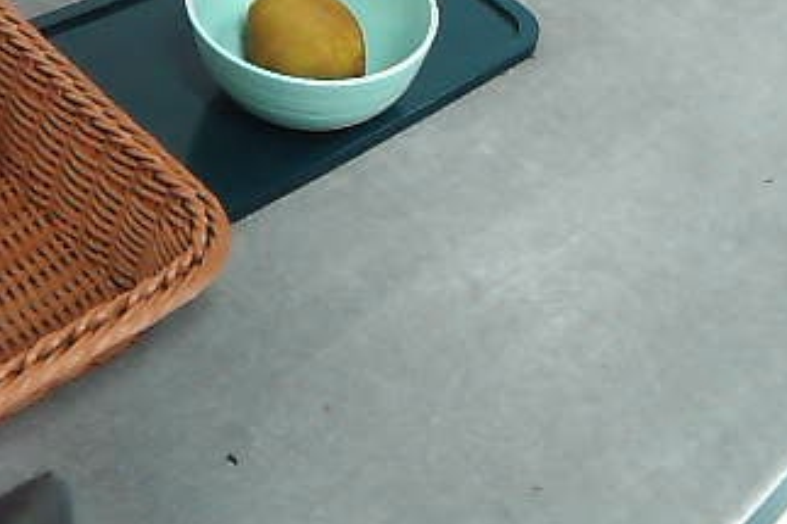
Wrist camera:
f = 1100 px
Q: How much does the wrist need to advance for the fingertips to be even with the single orange-yellow fruit?
A: around 17.0 in
Q: Within 1.5 in, is the end effector aimed at the single orange-yellow fruit? True or false?
A: false
